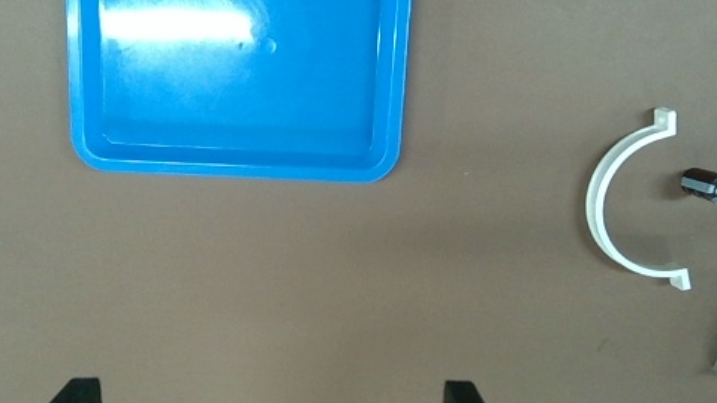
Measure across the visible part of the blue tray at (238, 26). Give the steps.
True span ≈ 33.1 cm
Edge pixels: (68, 30), (406, 44)
Span in the image = √((406 - 68)² + (44 - 30)²) = 338 px
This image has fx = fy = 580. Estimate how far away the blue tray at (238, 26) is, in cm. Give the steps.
Distance from the camera = focal length × true span / span in the image = 580 × 33.1 / 338 = 56.8 cm
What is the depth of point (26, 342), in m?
0.661
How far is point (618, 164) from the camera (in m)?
0.592
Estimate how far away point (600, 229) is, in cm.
60.9
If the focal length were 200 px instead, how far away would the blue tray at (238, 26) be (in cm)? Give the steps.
Distance from the camera = focal length × true span / span in the image = 200 × 33.1 / 338 = 19.6 cm
